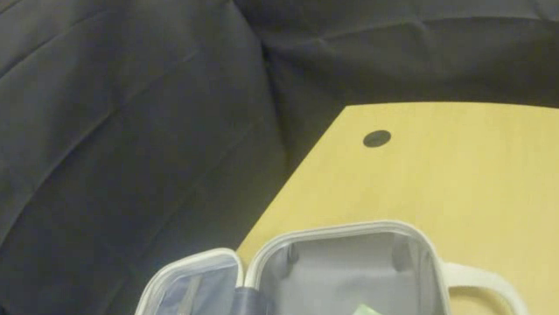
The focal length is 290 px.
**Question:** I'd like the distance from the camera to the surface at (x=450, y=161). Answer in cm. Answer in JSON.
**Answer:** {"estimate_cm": 39.2}

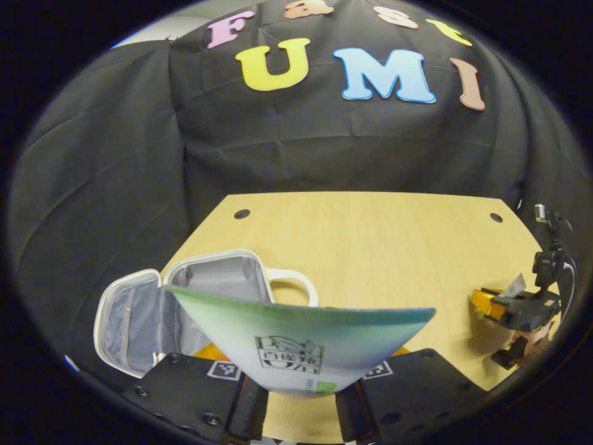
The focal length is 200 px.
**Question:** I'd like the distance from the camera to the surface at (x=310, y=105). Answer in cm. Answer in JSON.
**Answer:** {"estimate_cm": 72.8}

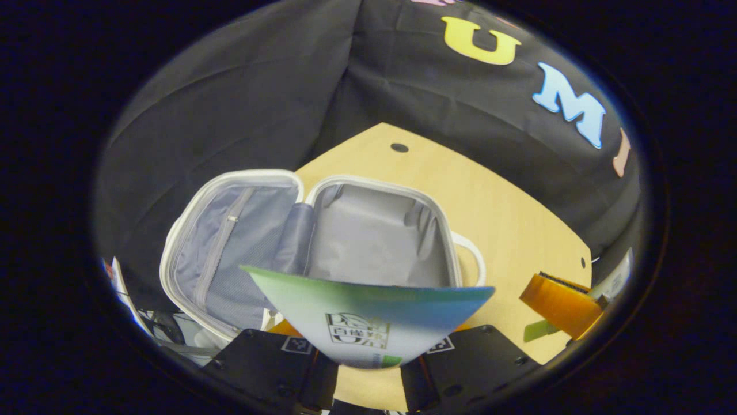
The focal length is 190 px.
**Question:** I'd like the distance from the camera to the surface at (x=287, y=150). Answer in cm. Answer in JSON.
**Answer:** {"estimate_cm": 93.1}

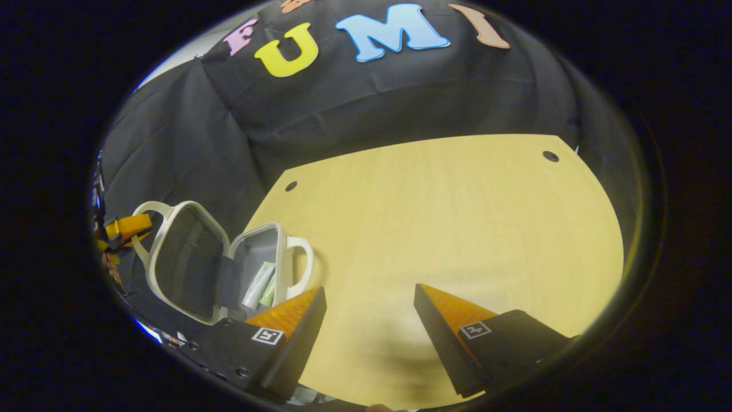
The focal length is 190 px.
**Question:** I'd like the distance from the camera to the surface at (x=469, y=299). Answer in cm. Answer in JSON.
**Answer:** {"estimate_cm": 21.7}

